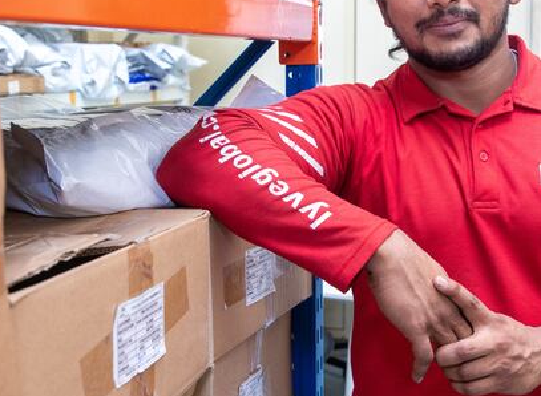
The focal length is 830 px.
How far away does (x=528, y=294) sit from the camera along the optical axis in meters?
1.22

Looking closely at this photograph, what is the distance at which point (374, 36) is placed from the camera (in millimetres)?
3443

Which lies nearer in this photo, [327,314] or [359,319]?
[359,319]

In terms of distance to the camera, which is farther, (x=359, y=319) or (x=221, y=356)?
(x=359, y=319)

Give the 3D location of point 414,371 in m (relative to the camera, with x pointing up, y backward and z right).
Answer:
(-0.24, -1.12, 0.20)

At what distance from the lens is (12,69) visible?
2632 millimetres

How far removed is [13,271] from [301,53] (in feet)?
2.92

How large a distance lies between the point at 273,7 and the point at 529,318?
60cm

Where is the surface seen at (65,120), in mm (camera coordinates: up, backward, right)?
(118, -1267, -310)

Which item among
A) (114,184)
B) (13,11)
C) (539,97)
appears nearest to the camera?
(13,11)

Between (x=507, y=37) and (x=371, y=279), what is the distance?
1.83 ft

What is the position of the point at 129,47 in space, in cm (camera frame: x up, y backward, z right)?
(59, -327, -55)

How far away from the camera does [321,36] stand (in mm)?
1511

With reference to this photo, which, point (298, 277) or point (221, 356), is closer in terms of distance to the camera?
point (221, 356)

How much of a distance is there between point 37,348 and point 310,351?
866mm

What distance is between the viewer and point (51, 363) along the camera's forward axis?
0.70m

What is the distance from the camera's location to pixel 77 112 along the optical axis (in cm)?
143

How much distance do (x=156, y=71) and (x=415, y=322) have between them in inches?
91.4

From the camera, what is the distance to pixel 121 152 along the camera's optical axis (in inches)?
43.6

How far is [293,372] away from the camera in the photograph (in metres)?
1.51

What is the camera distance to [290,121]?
4.00 feet

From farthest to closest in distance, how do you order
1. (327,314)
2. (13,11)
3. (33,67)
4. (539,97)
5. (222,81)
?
(327,314) > (33,67) > (222,81) > (539,97) > (13,11)

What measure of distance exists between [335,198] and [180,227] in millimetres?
253
